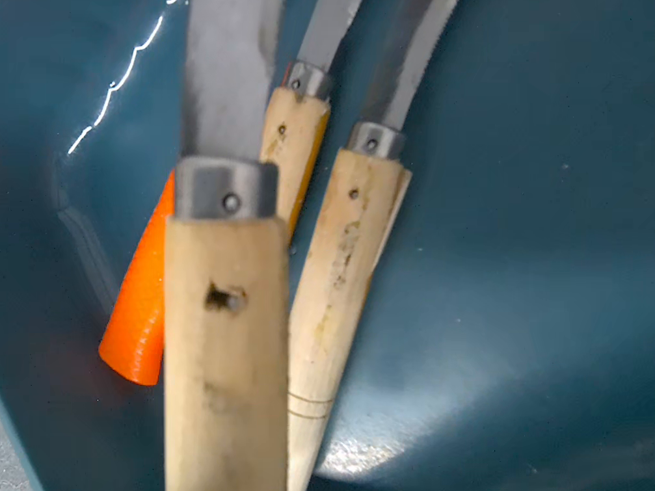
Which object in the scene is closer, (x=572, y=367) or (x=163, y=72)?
(x=572, y=367)

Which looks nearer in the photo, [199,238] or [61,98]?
[199,238]

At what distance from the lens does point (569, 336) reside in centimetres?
14.7

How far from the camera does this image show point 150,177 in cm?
18.5

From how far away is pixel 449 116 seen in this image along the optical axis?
0.15 meters

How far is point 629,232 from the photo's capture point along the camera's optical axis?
14.1cm

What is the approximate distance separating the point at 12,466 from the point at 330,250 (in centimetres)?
27.8

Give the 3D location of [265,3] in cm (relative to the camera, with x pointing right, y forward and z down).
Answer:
(-1.0, 6.9, -3.4)

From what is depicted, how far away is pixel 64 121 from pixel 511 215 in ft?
0.59

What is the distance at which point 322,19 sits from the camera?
0.15 meters

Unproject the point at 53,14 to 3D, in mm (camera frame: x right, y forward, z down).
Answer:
(-100, 148, -79)

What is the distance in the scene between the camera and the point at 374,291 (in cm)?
16.2

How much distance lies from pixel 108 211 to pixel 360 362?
0.425 feet

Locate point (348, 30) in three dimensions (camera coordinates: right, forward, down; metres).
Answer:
(0.005, 0.156, -0.065)

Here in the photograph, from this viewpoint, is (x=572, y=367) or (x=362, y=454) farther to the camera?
(x=362, y=454)

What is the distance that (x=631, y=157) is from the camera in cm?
13.9

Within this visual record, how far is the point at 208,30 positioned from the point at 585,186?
0.12 m

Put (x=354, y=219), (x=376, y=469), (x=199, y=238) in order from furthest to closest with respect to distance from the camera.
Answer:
(x=376, y=469) > (x=354, y=219) > (x=199, y=238)

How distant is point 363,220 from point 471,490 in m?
0.09

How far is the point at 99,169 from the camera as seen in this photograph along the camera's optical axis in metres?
0.19

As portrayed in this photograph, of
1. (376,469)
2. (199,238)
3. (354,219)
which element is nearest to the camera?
(199,238)

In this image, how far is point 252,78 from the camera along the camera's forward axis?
68 mm

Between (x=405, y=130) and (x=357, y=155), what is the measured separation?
0.079 ft
